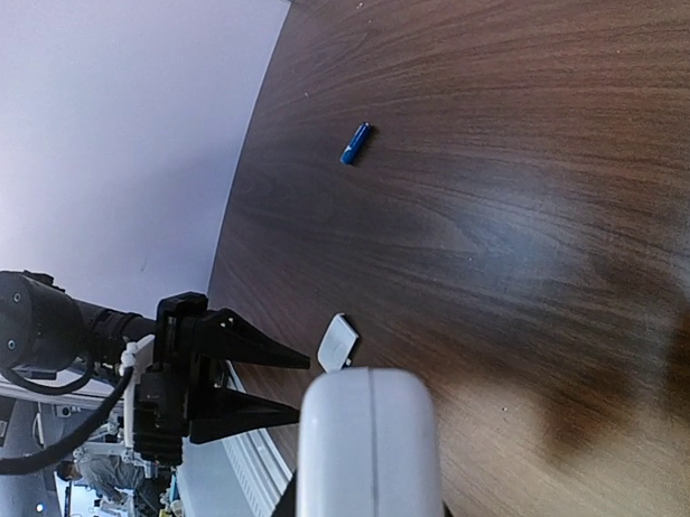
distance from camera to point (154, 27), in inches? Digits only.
24.0

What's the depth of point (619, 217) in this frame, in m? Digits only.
0.141

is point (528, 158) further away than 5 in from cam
Yes.

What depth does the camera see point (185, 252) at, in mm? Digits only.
752

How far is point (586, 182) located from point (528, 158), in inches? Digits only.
1.6

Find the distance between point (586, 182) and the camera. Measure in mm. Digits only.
157

